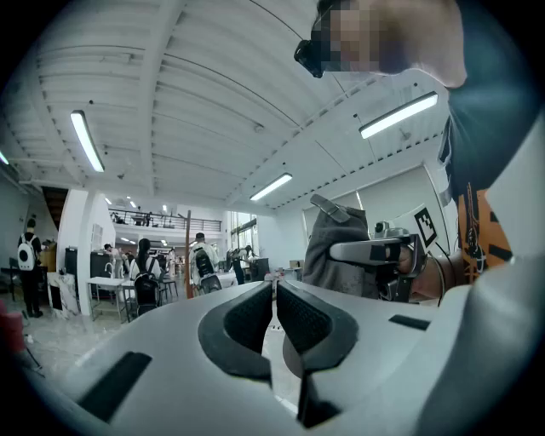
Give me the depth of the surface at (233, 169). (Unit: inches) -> Close to 97.3 in.
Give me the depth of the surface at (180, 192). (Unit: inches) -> Close to 119.2 in.
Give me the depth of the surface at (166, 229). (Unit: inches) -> Close to 191.1 in.
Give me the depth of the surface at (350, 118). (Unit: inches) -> Close to 56.0 in.
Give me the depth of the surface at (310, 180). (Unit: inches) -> Close to 125.4 in.
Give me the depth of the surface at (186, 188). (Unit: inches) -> Close to 113.2 in.
